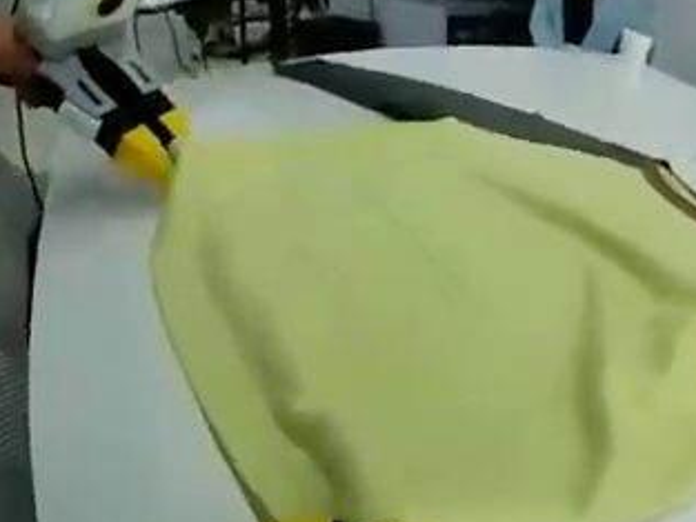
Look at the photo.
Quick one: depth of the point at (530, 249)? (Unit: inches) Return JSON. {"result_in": 9.8}
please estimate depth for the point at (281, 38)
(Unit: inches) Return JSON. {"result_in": 33.4}
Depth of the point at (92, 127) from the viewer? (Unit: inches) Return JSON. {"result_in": 10.5}
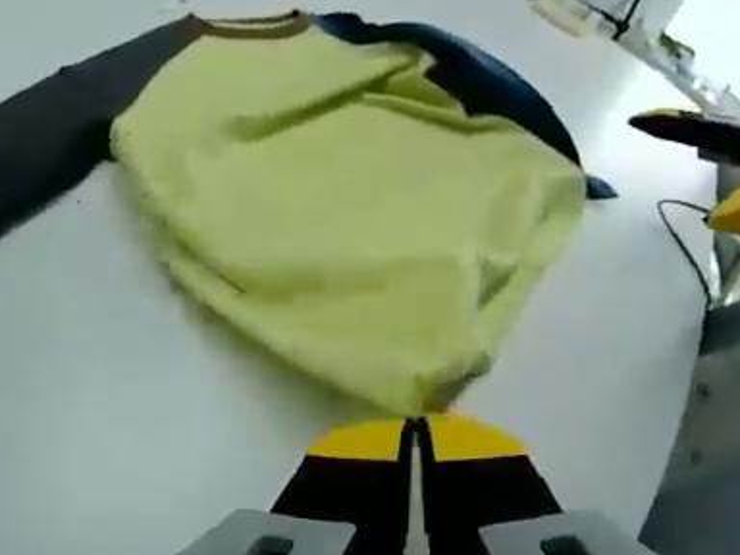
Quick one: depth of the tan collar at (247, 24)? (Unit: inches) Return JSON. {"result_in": 13.1}
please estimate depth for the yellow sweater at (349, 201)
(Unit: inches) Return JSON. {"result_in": 8.9}
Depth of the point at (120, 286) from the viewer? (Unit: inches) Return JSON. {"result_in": 6.1}
